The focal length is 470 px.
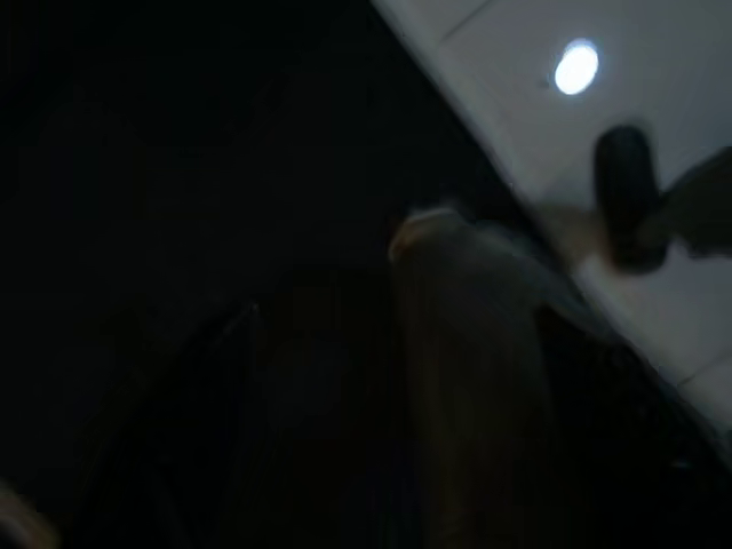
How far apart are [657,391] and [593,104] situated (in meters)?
0.562

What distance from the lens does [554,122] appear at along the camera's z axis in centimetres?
55.1

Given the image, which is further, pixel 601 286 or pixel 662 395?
pixel 601 286

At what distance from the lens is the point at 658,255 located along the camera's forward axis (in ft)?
1.902

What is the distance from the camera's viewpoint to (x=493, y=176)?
559 mm

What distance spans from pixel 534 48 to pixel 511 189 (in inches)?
6.39

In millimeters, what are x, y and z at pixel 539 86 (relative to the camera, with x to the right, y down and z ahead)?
(199, -220, 544)

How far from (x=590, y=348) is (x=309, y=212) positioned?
49.3 cm

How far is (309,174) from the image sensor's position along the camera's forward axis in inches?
21.75

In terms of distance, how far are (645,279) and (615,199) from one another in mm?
112

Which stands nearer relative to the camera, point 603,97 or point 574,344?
point 574,344

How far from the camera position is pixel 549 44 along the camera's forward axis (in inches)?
21.09

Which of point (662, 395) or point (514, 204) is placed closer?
point (662, 395)

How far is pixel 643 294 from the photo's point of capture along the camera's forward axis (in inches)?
23.25

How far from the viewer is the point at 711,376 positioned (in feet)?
2.015

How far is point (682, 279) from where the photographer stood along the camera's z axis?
0.586 metres

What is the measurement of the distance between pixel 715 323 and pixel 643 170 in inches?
8.86

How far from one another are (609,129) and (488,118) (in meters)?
0.145

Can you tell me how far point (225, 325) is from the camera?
9.6cm

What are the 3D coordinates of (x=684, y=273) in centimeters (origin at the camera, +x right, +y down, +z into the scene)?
(39.8, 0.1, 58.5)

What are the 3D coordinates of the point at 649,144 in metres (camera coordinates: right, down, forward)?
(0.335, -0.154, 0.554)
